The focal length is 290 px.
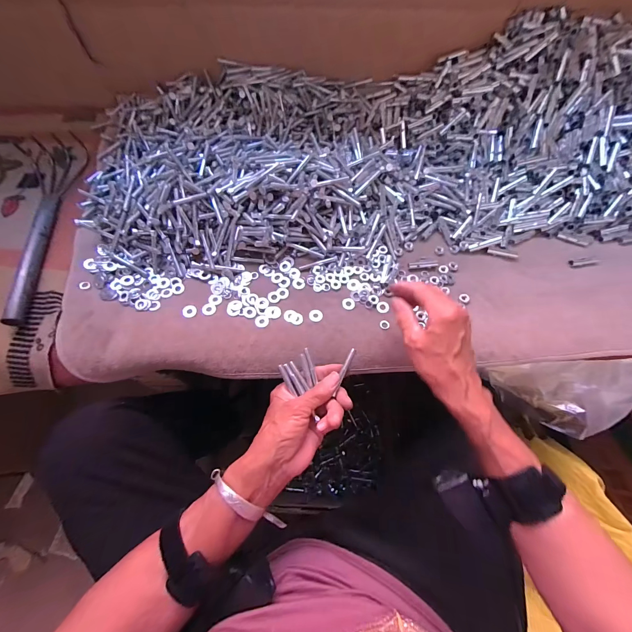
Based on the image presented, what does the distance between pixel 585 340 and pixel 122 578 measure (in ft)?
1.83

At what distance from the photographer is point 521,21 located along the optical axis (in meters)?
0.44

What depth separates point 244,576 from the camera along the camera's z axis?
268mm

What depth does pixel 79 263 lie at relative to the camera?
0.41m

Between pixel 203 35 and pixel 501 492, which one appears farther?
pixel 203 35

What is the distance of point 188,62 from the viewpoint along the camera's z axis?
49.2 cm

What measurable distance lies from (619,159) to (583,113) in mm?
85

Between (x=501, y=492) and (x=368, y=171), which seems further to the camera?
(x=368, y=171)

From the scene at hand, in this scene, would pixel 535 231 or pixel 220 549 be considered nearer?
pixel 220 549

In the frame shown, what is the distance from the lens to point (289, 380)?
0.33 m

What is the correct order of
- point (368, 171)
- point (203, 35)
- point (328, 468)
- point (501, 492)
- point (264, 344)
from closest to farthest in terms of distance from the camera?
point (501, 492) < point (264, 344) < point (368, 171) < point (203, 35) < point (328, 468)

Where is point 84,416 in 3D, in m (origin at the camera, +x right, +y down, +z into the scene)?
(-0.272, 0.118, 0.343)

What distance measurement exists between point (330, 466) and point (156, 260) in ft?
1.68

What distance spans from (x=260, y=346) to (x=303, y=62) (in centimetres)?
47.7

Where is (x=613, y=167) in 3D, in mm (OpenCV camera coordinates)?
(434, -216, 428)

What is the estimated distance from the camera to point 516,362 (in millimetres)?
381

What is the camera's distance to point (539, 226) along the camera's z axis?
43.7 centimetres

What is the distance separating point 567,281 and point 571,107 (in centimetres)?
26.7

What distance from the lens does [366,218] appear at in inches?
17.02

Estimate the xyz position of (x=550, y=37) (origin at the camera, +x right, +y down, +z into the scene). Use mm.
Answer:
(339, -403, 424)

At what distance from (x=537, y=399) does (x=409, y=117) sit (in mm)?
495

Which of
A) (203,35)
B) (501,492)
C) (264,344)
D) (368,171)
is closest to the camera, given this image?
(501,492)

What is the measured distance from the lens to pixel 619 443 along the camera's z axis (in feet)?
1.83
